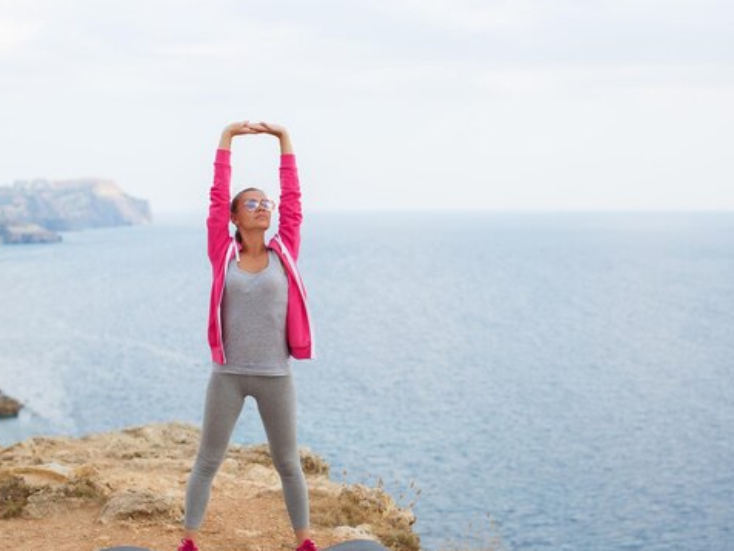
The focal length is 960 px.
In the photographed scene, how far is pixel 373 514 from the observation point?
33.4 ft

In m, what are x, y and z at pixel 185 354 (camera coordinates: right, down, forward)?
(-11.62, 5.07, 61.46)

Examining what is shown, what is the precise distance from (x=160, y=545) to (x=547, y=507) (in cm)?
2450

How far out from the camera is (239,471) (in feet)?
39.0

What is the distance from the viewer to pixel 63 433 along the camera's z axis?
138ft

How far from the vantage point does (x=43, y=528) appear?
8.73 metres

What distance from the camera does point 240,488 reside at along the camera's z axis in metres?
10.6

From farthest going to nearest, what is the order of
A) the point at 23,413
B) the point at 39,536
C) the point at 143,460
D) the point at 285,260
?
the point at 23,413
the point at 143,460
the point at 39,536
the point at 285,260

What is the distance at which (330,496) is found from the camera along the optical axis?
10.7 meters

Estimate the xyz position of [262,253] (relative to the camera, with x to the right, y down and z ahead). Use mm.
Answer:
(-713, -152, 6549)

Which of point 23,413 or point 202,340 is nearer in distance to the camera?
point 23,413

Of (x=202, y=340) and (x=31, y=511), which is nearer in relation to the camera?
(x=31, y=511)

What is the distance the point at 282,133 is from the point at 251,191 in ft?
1.58

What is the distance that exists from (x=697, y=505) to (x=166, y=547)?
2718cm

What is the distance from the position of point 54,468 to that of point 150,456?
3968 millimetres

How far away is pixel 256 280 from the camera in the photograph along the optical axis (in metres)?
6.38

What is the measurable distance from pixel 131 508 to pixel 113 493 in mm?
938

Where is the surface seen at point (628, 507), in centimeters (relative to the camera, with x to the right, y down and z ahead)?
(851, 753, 3090)

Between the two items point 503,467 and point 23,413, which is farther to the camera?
point 23,413

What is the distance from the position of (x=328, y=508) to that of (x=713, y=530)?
2263 centimetres

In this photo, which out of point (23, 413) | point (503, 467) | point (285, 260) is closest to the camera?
point (285, 260)

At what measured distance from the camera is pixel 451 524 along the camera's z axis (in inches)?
1103

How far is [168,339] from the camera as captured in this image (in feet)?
222
